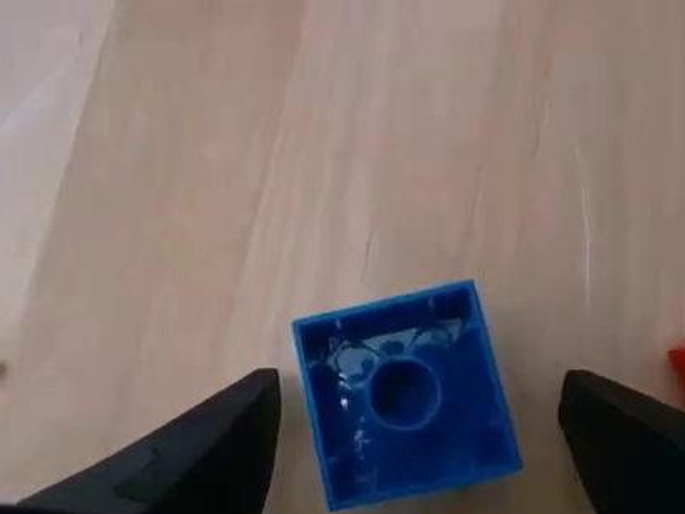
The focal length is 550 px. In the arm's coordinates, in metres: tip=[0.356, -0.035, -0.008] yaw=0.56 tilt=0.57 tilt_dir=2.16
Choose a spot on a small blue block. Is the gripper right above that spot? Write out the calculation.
Small blue block: at (405, 392)
Where the gripper would land: (420, 402)
Offset right in the image ≈ -0.003 m
Offset up in the image ≈ 0.001 m
Image right, in the arm's axes = (cos(yaw), sin(yaw)) = (cos(0.56), sin(0.56)) = (0.847, 0.531)
Image up, in the arm's axes = (-sin(yaw), cos(yaw)) = (-0.531, 0.847)
Move = offset right * image right + offset up * image up = -0.003 * (0.847, 0.531) + 0.001 * (-0.531, 0.847) = (-0.003, -0.001) m
New position = tip + move = (0.356, -0.035) + (-0.003, -0.001) = (0.353, -0.036) m
Distance to move = sqrt((-0.003)^2 + (-0.001)^2) = 0.003 m
Lined up (within 0.02 m)? 0.003 < 0.02, so yes
